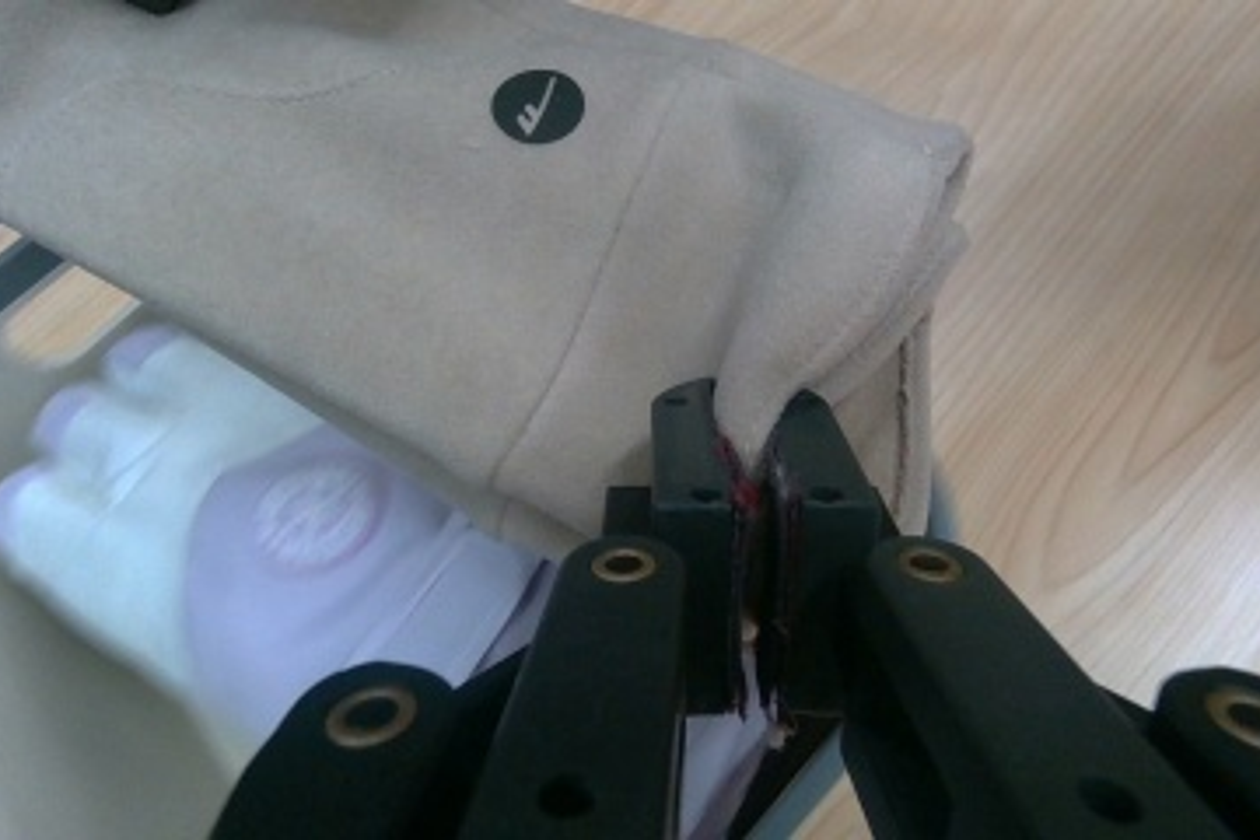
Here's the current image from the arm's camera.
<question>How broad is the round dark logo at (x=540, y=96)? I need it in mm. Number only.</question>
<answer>16</answer>
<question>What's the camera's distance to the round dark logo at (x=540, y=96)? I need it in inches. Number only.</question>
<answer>5.3</answer>
